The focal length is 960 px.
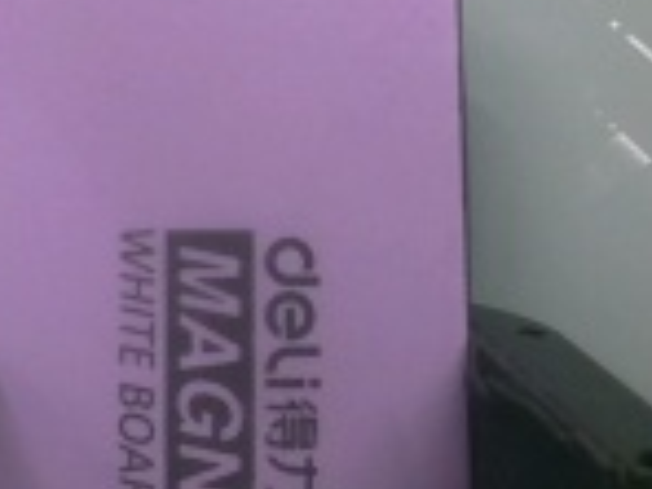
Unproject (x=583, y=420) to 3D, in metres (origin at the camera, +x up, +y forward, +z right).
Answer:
(-0.014, 0.080, 0.019)

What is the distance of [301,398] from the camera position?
0.290ft

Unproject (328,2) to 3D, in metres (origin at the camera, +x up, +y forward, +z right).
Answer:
(0.023, 0.094, 0.000)

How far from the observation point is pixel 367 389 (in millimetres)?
90

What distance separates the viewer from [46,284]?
8.7 cm

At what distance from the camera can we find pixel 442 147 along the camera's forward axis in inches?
3.70

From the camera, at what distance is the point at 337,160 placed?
92 millimetres

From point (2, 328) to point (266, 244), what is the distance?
0.085 ft

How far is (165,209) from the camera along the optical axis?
89mm

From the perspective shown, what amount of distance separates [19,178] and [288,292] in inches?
1.08

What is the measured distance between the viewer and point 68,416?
3.36 inches

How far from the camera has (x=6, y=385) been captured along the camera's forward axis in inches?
3.35

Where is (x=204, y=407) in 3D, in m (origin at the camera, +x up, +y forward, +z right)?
(-0.015, 0.087, -0.011)

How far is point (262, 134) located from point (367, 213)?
0.040ft

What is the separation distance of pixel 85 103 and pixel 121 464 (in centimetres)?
3.4

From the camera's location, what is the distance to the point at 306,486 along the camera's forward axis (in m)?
0.09
